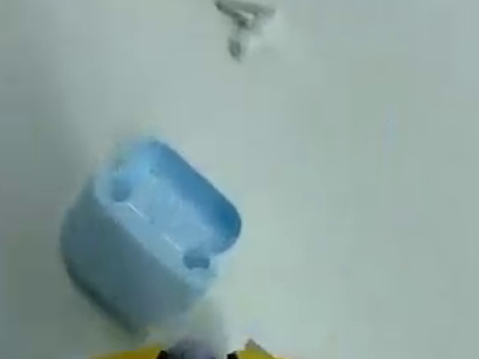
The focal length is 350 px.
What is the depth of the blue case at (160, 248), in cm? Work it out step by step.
True span ~ 4.9 cm
Endpoints: (87, 186), (209, 290)
Span in pixels = sqrt((209 - 87)**2 + (290 - 186)**2) = 160 px
Distance = focal length * true span / span in pixels = 350 * 4.9 / 160 = 10.7 cm
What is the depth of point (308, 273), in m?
0.14
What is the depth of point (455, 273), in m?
0.15
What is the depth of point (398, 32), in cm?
16.2
